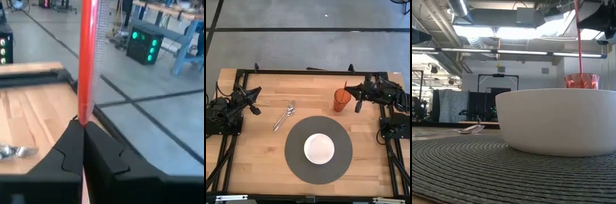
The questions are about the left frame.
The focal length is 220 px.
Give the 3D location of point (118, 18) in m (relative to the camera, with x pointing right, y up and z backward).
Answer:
(0.320, 1.704, -4.472)

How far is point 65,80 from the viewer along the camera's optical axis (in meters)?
0.838

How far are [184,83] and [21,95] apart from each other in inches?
124.70

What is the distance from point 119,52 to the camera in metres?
4.243

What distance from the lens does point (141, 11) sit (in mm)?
3890

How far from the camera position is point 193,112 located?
2766 mm

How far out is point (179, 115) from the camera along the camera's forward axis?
2656mm

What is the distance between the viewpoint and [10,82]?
28.51 inches

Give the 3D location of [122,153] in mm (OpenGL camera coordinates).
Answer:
(6, -17, -74)

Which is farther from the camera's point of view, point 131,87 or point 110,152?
point 131,87

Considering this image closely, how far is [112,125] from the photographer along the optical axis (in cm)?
62.0

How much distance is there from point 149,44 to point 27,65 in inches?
117.44

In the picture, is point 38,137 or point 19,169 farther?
point 38,137

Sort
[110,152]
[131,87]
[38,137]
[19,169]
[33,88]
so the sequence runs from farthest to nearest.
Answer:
[131,87], [33,88], [38,137], [19,169], [110,152]

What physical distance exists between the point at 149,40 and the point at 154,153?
214.4 centimetres

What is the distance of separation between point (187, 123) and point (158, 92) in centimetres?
65.9

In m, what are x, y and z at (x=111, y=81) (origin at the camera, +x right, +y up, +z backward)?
(0.115, 0.290, -3.086)

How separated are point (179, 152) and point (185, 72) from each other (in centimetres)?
214.6

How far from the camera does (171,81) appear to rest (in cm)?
346.8

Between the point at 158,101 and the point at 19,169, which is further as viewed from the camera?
the point at 158,101

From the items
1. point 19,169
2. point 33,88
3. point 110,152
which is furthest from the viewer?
point 33,88

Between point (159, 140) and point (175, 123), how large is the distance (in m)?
0.412

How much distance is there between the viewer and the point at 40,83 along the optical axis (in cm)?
78.2
